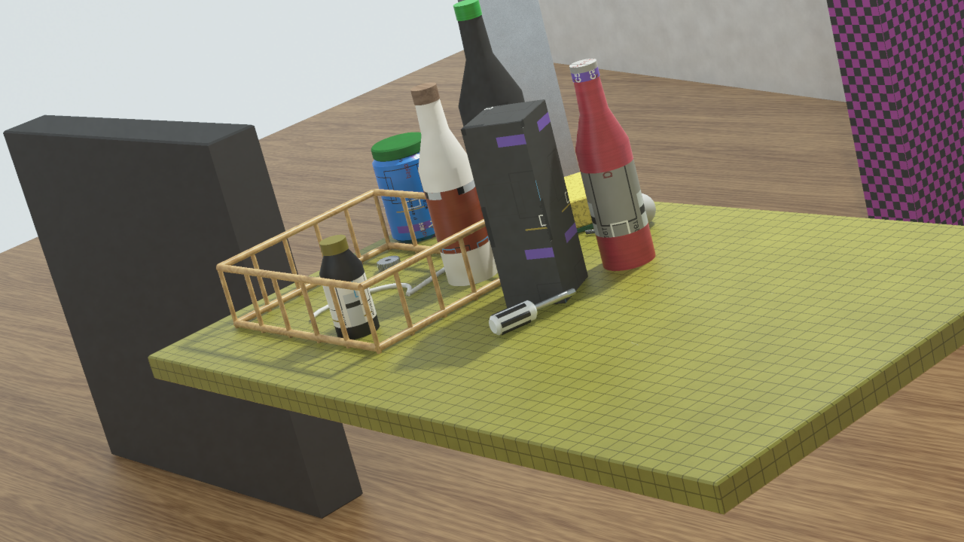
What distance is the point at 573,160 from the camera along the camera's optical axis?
4.273 metres

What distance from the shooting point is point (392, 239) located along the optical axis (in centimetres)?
244.3

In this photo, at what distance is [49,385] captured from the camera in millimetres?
5272

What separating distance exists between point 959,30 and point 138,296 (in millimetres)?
1960

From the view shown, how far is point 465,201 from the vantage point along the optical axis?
2.172 m

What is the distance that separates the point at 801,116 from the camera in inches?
233.32

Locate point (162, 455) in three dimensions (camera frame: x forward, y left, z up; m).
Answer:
(4.449, 0.739, -0.426)

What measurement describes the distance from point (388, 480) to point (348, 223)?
5.986 ft

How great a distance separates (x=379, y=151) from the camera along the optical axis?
93.56 inches

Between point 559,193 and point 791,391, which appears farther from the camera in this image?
point 559,193

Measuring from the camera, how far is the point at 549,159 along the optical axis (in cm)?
205.8

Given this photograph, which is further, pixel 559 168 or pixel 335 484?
pixel 335 484

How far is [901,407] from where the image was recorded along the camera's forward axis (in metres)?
3.829

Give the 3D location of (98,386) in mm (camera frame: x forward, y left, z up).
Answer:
(4559, 909, -274)

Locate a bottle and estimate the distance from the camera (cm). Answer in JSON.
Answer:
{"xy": [348, 299], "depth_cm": 210.8}

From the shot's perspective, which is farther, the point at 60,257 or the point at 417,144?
the point at 60,257

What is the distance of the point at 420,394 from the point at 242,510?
2.313 m

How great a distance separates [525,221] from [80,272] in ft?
8.308
